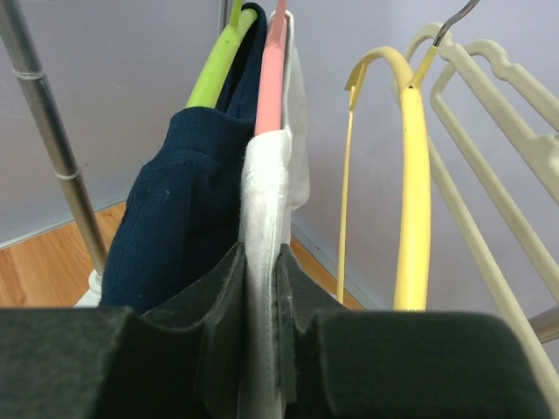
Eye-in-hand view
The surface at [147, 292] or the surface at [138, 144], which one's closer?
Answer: the surface at [147, 292]
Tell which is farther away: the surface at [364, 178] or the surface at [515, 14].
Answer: the surface at [364, 178]
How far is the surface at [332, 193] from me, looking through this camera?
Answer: about 61.9 cm
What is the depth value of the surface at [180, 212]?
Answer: about 12.1 cm
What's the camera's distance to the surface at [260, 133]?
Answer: about 14.4 cm
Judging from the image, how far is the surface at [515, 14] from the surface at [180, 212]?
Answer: about 39.2 cm
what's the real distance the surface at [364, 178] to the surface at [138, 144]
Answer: about 44.3 cm
